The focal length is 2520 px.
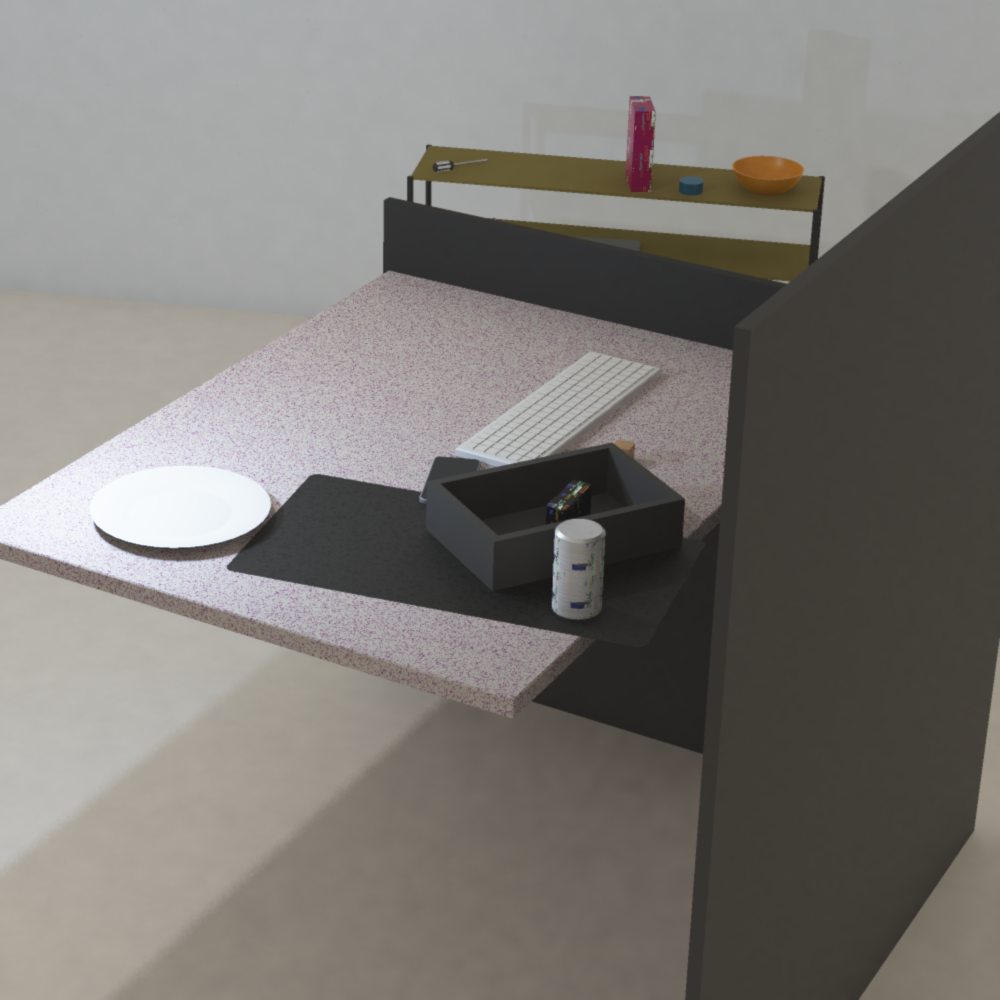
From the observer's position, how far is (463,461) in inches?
147.00

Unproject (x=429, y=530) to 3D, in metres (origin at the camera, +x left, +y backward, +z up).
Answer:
(0.099, -3.546, -0.043)

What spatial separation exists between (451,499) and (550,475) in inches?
7.61

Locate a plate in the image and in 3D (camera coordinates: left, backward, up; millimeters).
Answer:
[180,506], at (454, -3590, -9)

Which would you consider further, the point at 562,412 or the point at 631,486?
the point at 562,412

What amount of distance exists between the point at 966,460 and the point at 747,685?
2.621 ft

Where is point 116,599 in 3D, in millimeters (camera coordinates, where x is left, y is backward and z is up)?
(753, -4954, -195)

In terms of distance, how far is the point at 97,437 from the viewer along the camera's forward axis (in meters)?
5.606

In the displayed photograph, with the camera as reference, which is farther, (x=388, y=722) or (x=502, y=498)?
(x=388, y=722)

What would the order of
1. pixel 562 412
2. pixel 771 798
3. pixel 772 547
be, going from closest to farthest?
pixel 772 547 < pixel 771 798 < pixel 562 412

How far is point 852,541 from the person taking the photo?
3.289 m

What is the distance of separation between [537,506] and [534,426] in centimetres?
24.5

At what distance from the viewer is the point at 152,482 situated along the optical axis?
364.0 cm

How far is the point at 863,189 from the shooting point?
5.874 m

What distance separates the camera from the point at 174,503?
3.597m

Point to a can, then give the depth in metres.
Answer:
(578, 569), 3.293 metres

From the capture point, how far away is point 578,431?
382.6cm

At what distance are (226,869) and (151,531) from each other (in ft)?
2.791

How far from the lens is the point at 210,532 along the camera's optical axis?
11.548ft
